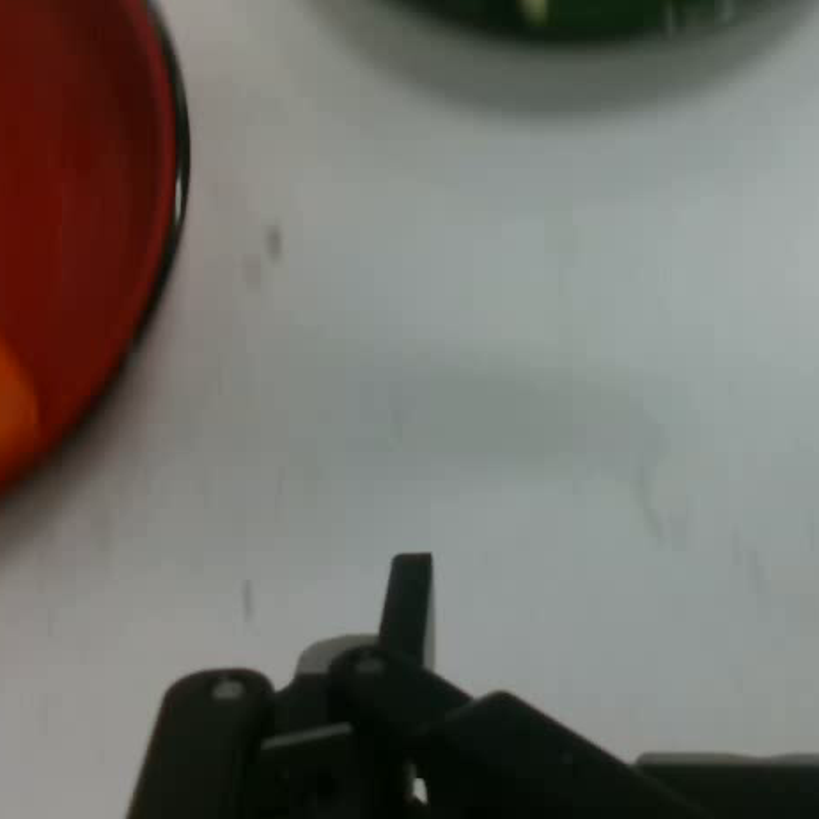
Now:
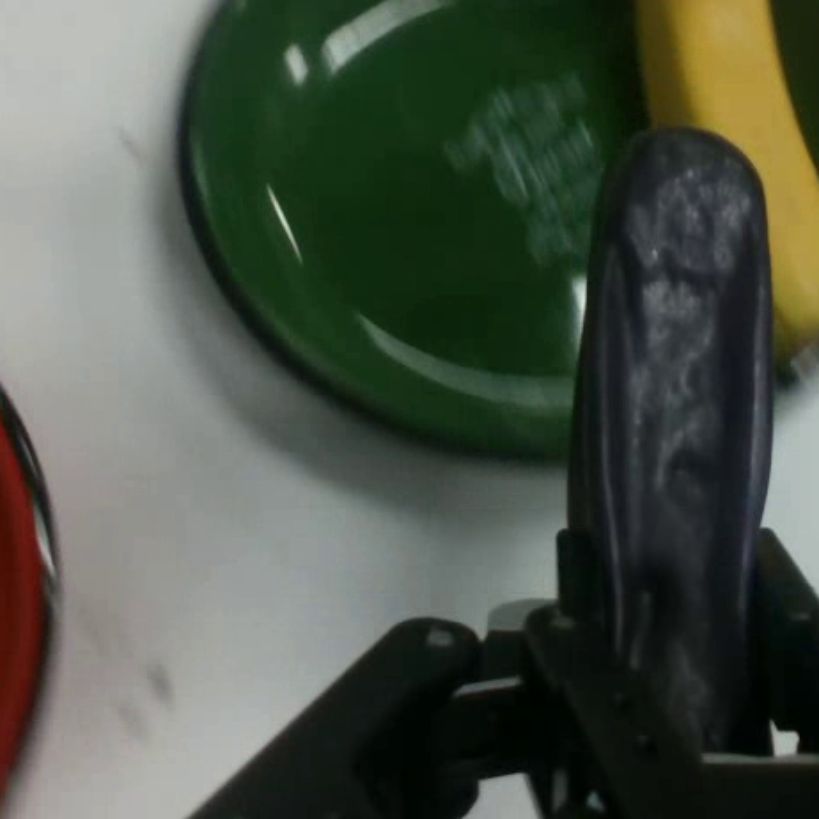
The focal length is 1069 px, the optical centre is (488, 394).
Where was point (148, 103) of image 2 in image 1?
out of view
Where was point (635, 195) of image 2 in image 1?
out of view
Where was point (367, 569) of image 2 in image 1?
[432, 172]
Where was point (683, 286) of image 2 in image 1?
out of view
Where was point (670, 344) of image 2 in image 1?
out of view
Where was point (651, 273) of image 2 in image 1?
out of view
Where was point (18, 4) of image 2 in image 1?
out of view
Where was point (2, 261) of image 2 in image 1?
out of view
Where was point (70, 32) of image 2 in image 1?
out of view
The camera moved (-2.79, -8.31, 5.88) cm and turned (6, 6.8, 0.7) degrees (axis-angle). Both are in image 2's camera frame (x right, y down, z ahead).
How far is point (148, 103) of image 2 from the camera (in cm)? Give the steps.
Match in image 1: out of view, so can't triangulate
Estimated depth ≈ 33.2 cm
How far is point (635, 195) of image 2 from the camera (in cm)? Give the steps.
Match in image 1: out of view, so can't triangulate
Estimated depth ≈ 17.7 cm
